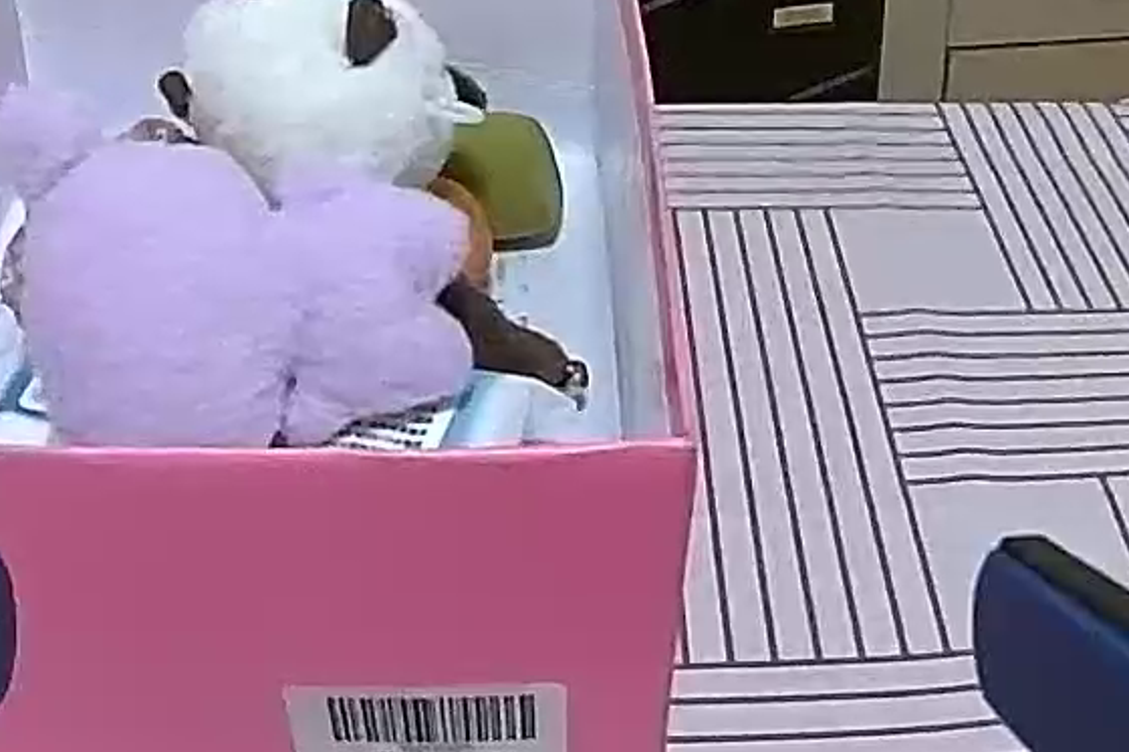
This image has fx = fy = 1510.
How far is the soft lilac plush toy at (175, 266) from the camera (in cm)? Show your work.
Real size ≈ 9.9 cm
Endpoints: (21, 266), (460, 266)
Size in the image = 460 - 21 = 439 px
Depth = focal length × real size / size in the image = 1510 × 9.9 / 439 = 34.1 cm
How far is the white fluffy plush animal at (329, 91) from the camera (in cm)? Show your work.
Real size ≈ 7.7 cm
Endpoints: (194, 15), (445, 157)
Size in the image = √((445 - 194)² + (157 - 15)²) = 288 px
Depth = focal length × real size / size in the image = 1510 × 7.7 / 288 = 40.4 cm
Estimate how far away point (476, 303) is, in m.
0.37
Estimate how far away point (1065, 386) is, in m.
0.41
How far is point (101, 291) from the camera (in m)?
0.32
